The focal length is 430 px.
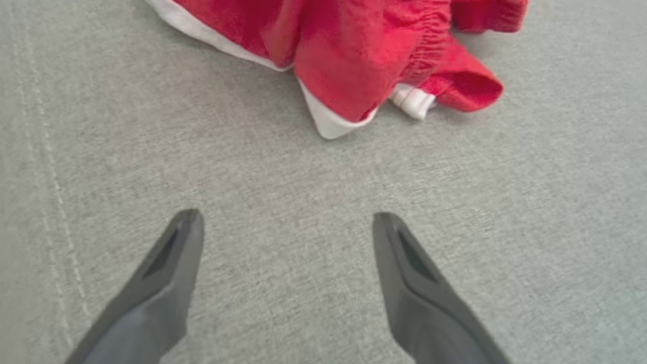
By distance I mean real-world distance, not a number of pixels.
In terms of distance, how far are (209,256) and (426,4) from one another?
0.12 metres

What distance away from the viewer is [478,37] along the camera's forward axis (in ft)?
0.89

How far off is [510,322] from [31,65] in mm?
227

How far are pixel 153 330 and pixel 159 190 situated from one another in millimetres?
83

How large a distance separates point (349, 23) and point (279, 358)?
0.363 feet

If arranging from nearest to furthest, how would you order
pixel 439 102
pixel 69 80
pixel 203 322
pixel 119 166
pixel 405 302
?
pixel 405 302
pixel 203 322
pixel 119 166
pixel 69 80
pixel 439 102

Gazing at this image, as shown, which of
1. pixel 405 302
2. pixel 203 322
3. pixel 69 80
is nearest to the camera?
pixel 405 302

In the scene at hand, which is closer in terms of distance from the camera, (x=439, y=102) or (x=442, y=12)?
(x=442, y=12)

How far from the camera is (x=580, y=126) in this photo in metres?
0.25

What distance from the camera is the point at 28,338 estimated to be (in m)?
0.14

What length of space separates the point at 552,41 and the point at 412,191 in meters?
0.20

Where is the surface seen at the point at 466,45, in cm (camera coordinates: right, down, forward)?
(8.3, -8.0, 26.1)

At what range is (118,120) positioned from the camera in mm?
165

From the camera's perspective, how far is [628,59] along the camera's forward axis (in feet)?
1.07

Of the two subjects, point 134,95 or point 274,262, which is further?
point 134,95

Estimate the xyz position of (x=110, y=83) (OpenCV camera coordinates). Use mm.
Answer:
(-91, -42, 174)

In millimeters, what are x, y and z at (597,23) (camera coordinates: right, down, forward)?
(212, -123, 354)

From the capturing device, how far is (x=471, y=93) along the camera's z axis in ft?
0.67

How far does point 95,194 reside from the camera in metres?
0.15

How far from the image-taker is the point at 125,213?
146 mm

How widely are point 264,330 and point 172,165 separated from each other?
70mm

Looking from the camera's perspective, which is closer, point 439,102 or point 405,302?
point 405,302

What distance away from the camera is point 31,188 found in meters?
0.16
